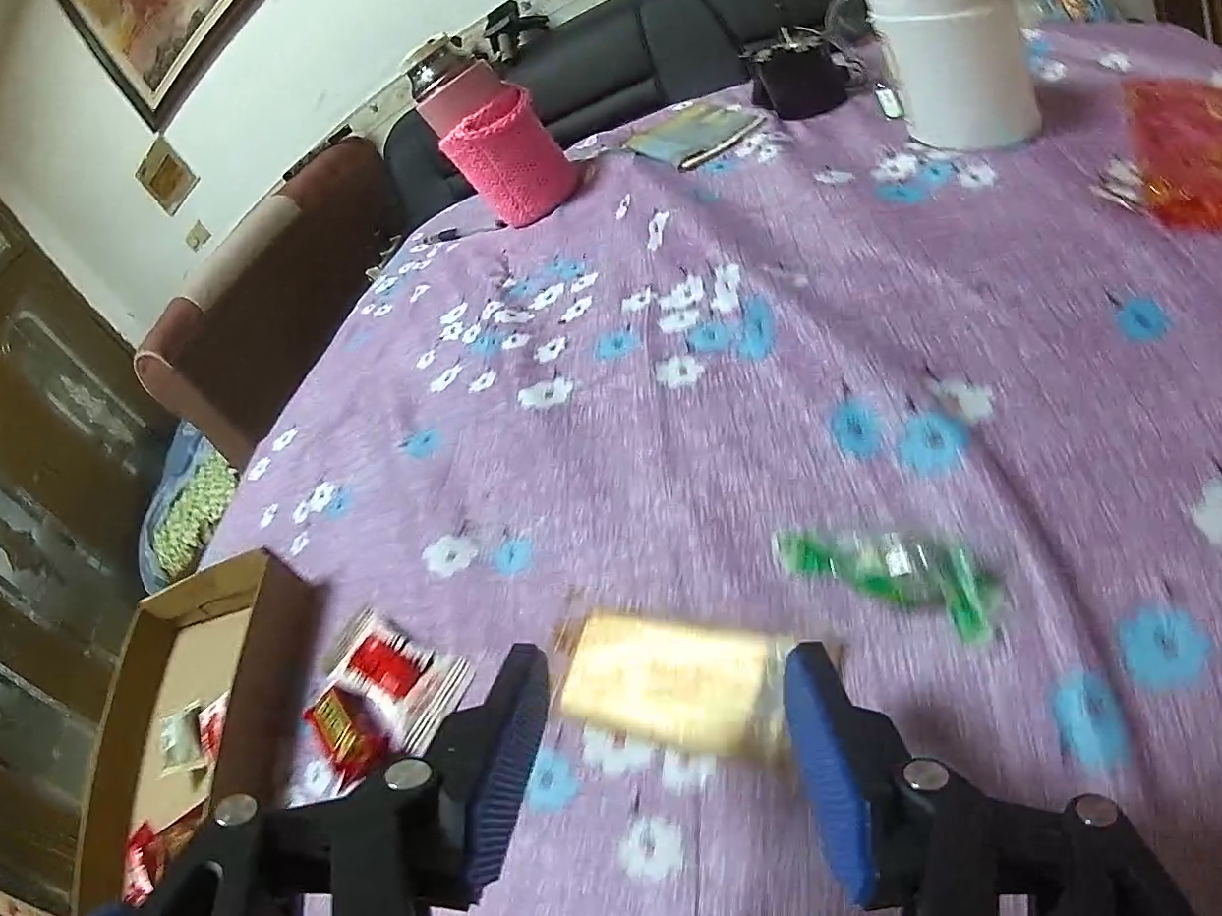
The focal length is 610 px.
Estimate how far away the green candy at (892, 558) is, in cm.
15.9
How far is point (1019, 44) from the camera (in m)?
0.206
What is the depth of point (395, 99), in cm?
138.3
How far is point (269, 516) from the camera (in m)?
0.376
